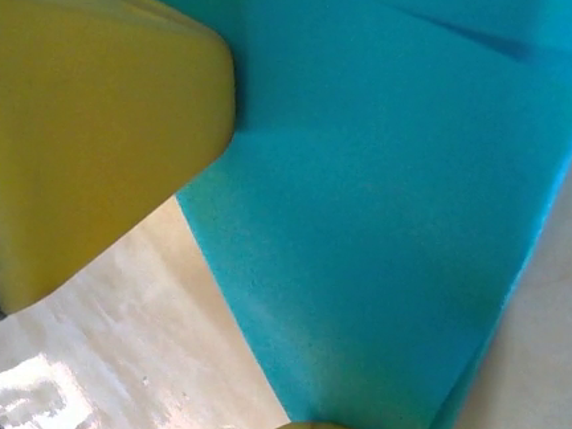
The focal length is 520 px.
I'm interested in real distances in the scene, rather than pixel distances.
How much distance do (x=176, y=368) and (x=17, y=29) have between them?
0.087 metres

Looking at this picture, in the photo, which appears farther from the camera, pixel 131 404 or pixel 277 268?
pixel 131 404

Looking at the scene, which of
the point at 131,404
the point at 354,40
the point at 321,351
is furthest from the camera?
the point at 131,404

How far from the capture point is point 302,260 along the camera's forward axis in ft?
0.259

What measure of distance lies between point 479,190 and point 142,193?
0.040 metres

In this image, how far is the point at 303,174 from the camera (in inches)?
2.88

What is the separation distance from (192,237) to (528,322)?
0.200 ft

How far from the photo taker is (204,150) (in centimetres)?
7.3

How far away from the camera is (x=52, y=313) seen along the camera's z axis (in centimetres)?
16.0

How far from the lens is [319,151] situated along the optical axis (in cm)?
7.0

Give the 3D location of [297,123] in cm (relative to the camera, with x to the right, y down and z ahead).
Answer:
(0.2, -1.2, 7.1)

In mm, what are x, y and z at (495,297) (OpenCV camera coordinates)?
(25, 10, 60)

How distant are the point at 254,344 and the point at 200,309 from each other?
0.016 m

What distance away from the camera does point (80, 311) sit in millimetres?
146

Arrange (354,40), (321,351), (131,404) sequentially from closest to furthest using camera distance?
(354,40)
(321,351)
(131,404)

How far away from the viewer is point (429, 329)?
0.067m

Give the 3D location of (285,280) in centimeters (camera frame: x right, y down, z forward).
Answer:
(0.0, 1.1, 8.3)

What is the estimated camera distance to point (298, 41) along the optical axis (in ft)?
0.221

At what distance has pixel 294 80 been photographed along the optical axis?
0.069 m

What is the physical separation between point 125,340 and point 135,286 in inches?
0.84

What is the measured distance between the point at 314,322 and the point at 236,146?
30mm

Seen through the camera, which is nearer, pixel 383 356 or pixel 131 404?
pixel 383 356
